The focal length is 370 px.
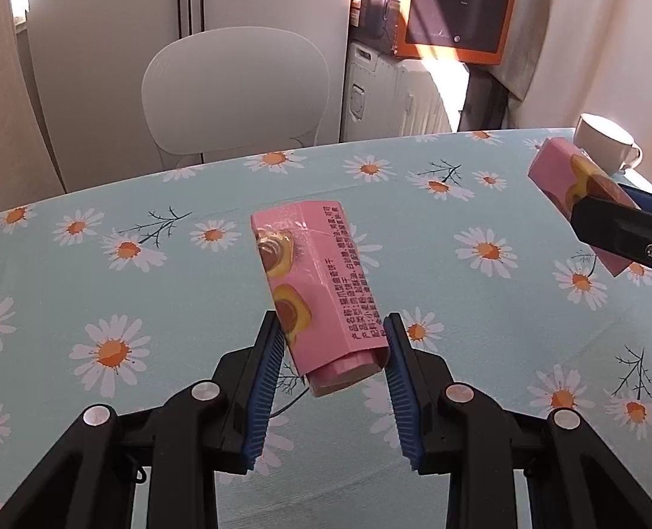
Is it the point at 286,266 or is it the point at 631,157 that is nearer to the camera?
the point at 286,266

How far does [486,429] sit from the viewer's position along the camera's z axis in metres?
0.066

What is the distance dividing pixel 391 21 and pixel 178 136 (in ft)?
2.045

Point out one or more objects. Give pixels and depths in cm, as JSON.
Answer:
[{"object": "daisy-print table", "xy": [93, 262], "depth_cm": 26.2}, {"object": "rolled pink snack wrapper", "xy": [317, 288], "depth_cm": 10.7}]

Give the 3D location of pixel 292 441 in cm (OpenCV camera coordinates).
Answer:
(-1.8, 9.7, 18.5)

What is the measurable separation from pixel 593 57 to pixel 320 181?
3.156 feet

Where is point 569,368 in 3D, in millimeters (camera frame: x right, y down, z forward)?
(176, 80, 218)

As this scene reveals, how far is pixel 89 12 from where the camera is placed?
0.660 meters

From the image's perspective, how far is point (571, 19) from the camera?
707mm

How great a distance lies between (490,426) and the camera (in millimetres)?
67

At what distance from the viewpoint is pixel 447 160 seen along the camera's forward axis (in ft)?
1.352

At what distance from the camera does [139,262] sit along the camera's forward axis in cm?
26.8

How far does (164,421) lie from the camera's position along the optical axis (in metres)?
0.068

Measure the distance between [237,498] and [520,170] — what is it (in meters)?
0.458

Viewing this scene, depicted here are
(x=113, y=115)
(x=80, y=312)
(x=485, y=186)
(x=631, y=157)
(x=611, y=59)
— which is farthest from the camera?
(x=113, y=115)

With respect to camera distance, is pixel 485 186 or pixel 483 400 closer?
pixel 483 400

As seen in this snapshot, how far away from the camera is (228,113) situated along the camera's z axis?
27.21 inches

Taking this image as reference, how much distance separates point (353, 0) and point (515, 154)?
2.812 ft
